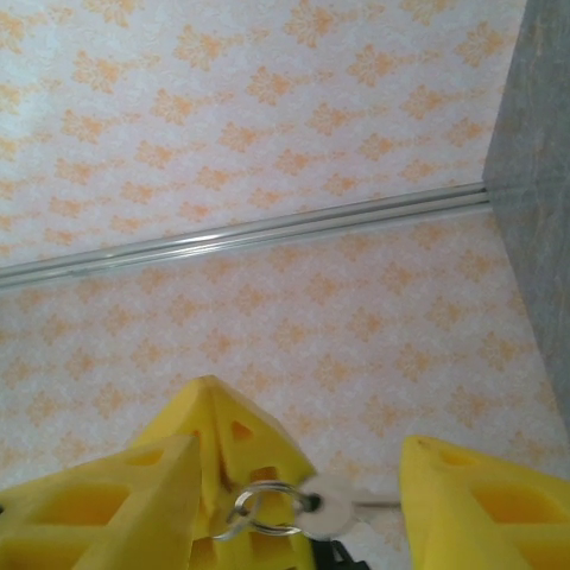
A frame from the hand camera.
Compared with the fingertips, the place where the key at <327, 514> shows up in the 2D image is lower.
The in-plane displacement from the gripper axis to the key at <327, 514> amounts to 0.7 cm to the right and 3.2 cm down.
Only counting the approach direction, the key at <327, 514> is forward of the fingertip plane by 1 centimetre.
